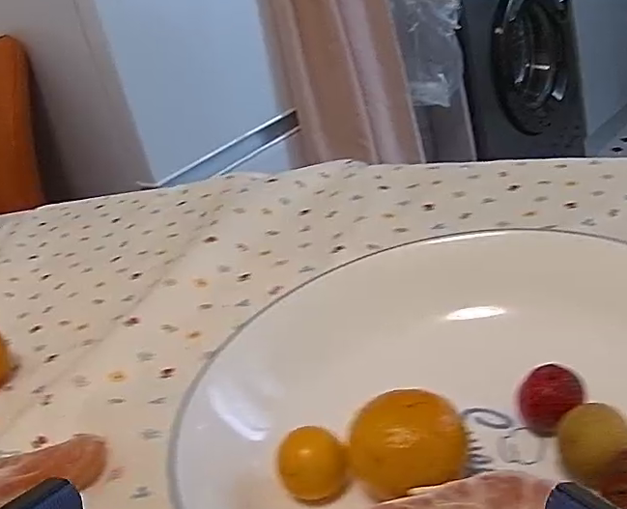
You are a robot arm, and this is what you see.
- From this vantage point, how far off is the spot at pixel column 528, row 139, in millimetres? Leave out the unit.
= 1851
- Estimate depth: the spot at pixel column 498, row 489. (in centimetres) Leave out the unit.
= 19.8
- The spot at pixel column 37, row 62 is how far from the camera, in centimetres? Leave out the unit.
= 112.6
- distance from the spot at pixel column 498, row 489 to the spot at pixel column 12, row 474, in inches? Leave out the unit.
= 7.5
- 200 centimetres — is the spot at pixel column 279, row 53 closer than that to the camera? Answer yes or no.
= Yes
